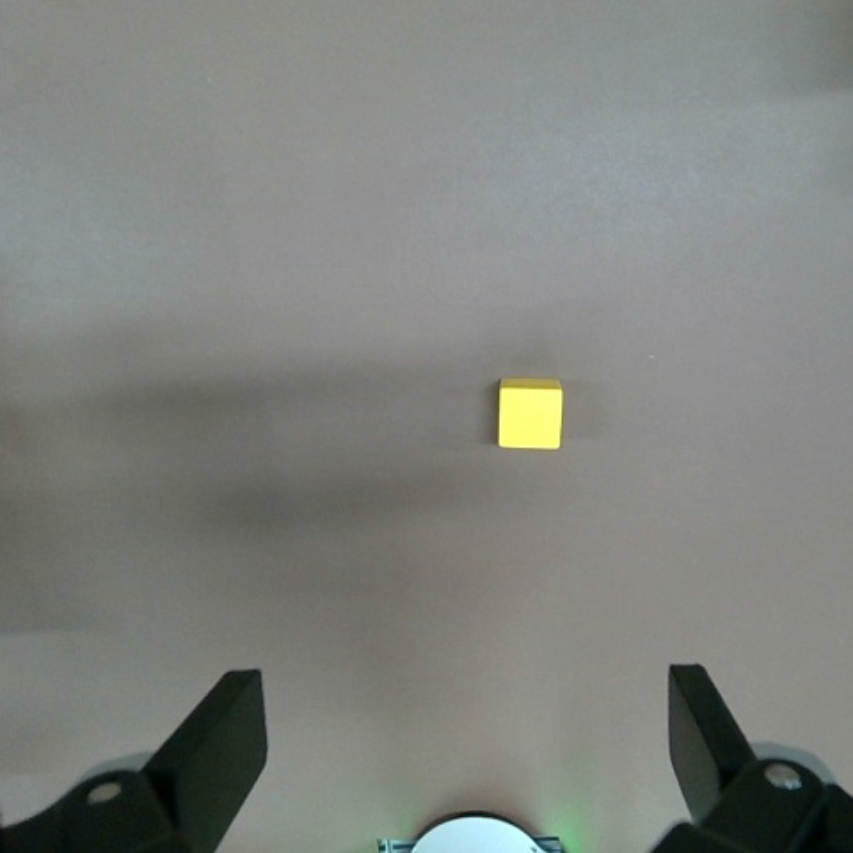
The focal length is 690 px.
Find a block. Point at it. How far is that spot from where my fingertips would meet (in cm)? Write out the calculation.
Where the fingertips would meet: pixel (467, 679), depth ~ 16.4 cm
Block: pixel (530, 414), depth ~ 54.6 cm
Ahead = object depth - fingertip depth = 54.6 - 16.4 = 38.2 cm
Right of the fingertips ~ 2.5 cm
Down from the fingertips ~ -7.1 cm
Total distance = sqrt(ahead**2 + right**2 + down**2) = sqrt(38.2**2 + 2.5**2 + (-7.1)**2) = 38.9 cm
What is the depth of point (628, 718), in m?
0.670
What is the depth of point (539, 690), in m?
0.662
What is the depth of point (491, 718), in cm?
67.0
